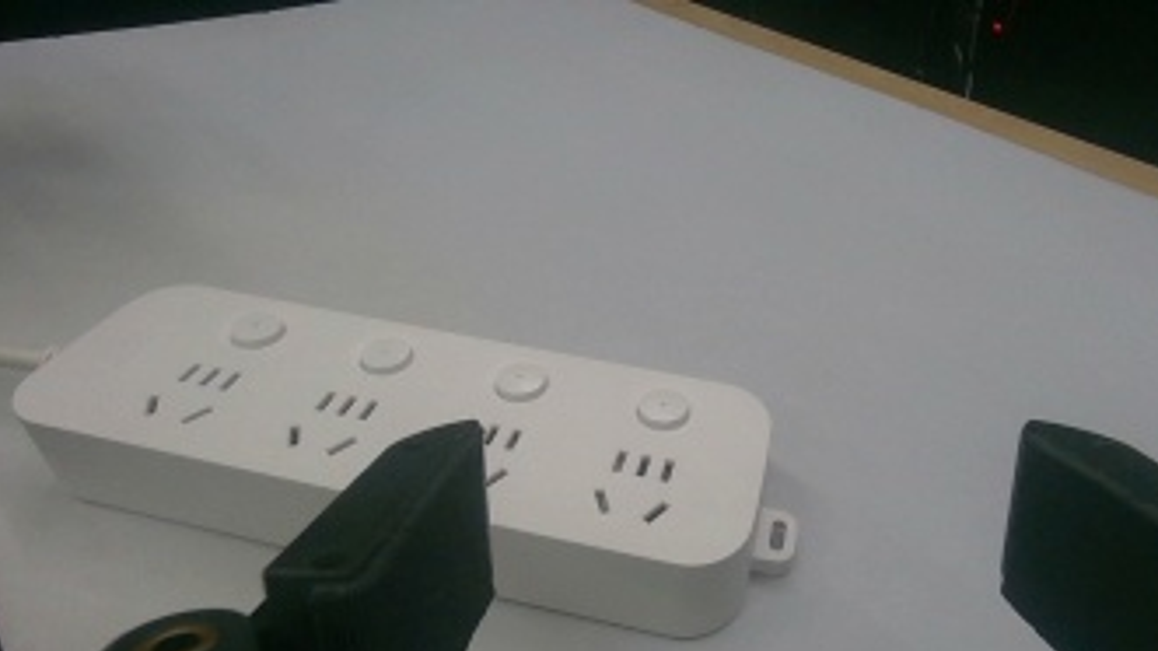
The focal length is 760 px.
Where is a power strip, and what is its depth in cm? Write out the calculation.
Pixel: (208, 414)
Edge pixels: (33, 377), (795, 529)
Apparent size = √((795 − 33)² + (529 − 377)²) = 777 px
True size ≈ 21.7 cm
Depth = focal length × true size ÷ apparent size = 760 × 21.7 ÷ 777 = 21.2 cm
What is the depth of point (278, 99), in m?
0.438
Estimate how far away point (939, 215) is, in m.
0.389
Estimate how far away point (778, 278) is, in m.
0.333
